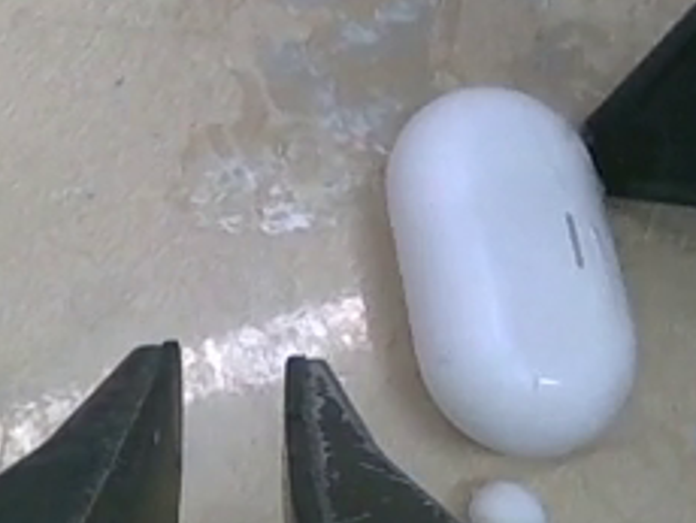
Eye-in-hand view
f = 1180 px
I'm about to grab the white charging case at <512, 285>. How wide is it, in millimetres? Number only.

37

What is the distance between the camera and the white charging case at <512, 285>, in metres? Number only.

0.199

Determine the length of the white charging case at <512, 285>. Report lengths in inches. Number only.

2.6

